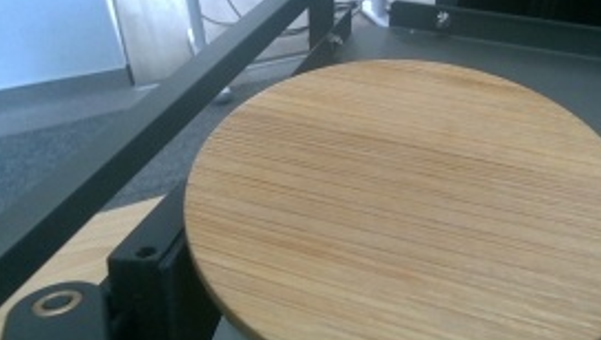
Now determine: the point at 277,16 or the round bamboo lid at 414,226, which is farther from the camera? The point at 277,16.
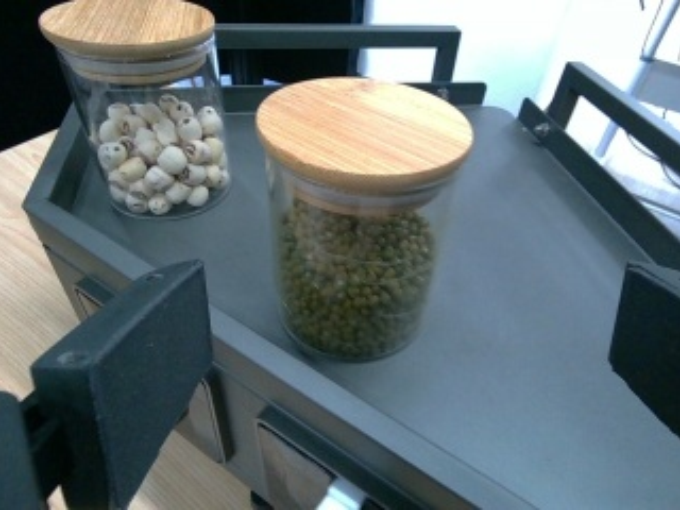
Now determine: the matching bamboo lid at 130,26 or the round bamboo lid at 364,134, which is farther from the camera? The matching bamboo lid.
